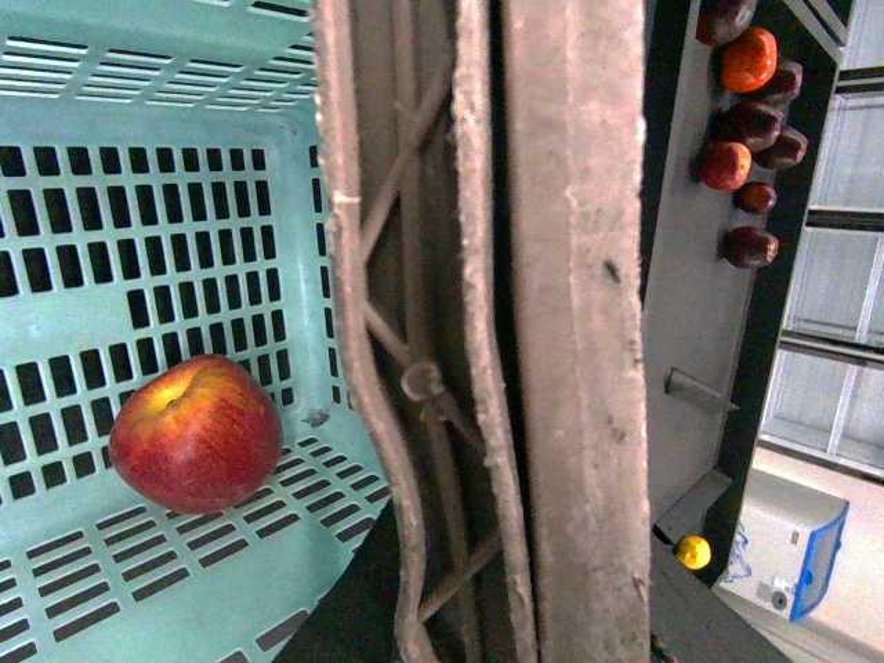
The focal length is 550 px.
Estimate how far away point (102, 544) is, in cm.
27.0
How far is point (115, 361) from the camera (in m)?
0.29
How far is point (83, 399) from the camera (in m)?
0.28
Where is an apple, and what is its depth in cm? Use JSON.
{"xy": [198, 433], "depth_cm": 26.7}
